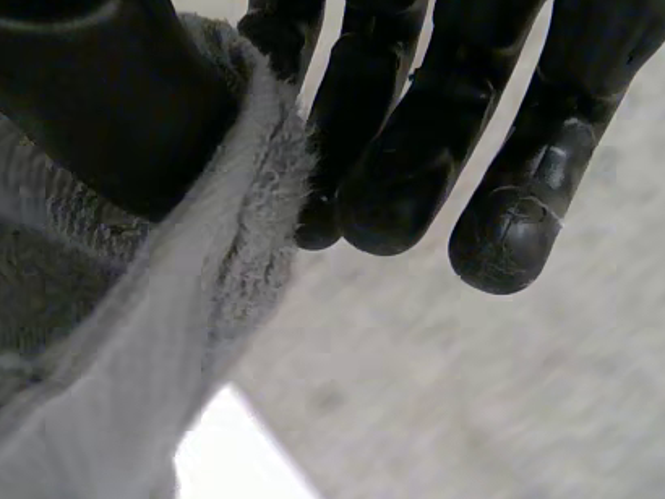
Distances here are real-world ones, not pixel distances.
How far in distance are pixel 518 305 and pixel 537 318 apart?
2.0 centimetres

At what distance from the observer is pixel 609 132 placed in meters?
0.560

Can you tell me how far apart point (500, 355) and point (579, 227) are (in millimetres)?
130

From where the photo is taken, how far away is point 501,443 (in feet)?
1.859

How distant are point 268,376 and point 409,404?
0.141 m

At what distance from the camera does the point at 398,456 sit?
589 millimetres

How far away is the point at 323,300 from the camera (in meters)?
0.617

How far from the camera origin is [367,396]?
0.600 metres

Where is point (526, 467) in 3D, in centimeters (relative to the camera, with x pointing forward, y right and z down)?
(56.0, 17.1, 19.3)

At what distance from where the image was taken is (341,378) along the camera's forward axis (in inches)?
23.91

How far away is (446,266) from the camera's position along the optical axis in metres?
0.588

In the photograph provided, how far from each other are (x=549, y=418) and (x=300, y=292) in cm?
25.3

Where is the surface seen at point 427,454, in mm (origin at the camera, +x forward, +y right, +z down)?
(583, 87, 190)

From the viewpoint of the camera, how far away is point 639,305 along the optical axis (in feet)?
1.788

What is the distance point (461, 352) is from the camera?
22.86 inches

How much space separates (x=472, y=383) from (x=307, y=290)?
17.7cm

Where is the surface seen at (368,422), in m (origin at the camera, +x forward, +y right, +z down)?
(0.599, 0.034, 0.164)
